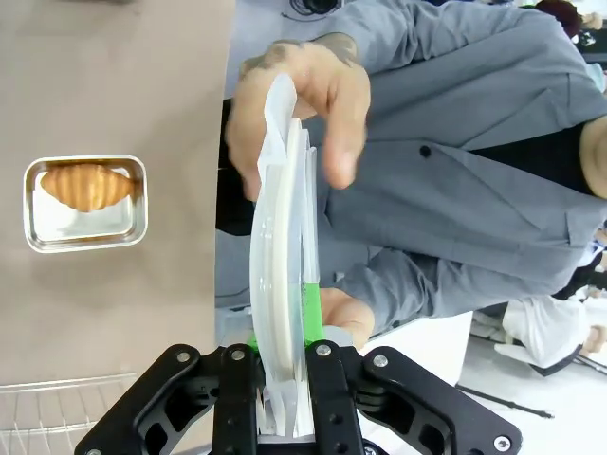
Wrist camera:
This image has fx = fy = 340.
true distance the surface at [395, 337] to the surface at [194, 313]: 71.8 cm
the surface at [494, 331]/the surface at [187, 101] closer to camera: The surface at [187, 101]
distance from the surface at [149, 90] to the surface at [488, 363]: 465.0 cm
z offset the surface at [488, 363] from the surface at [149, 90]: 333.3 cm
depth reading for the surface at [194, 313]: 56.5 cm
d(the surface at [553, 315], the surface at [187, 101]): 435.3 cm
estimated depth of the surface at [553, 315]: 329.4 cm
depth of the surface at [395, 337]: 106.0 cm
